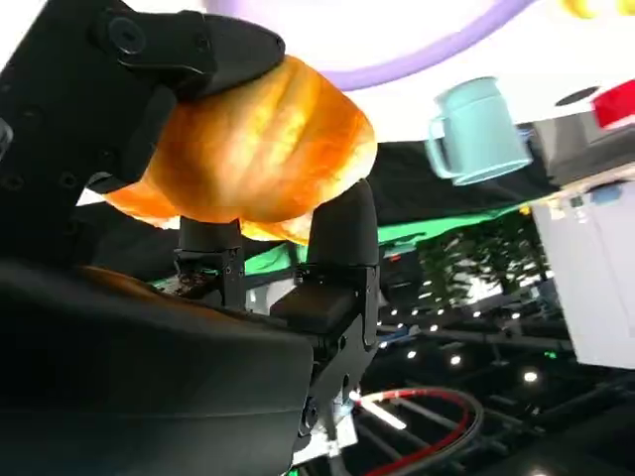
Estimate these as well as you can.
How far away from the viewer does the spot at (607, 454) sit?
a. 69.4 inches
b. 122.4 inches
b
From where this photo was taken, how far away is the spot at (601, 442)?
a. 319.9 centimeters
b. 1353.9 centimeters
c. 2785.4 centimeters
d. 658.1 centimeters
a
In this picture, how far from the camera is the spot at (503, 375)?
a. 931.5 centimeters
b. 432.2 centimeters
b
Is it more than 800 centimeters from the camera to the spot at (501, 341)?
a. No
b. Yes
a
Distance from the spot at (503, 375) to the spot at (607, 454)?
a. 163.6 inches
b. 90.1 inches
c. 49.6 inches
c
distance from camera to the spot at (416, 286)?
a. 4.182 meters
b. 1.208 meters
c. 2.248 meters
a
